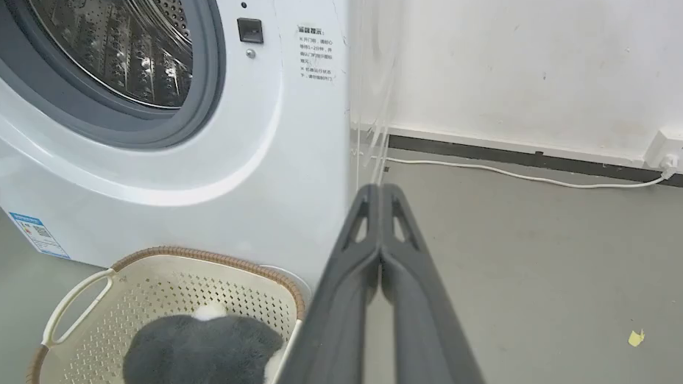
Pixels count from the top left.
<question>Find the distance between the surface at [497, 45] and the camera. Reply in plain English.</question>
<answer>That's 75.0 centimeters.</answer>
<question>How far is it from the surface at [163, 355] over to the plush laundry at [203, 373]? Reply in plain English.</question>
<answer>That's roughly 6.9 centimeters.</answer>
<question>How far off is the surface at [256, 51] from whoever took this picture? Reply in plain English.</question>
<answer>Around 34.6 centimeters.</answer>
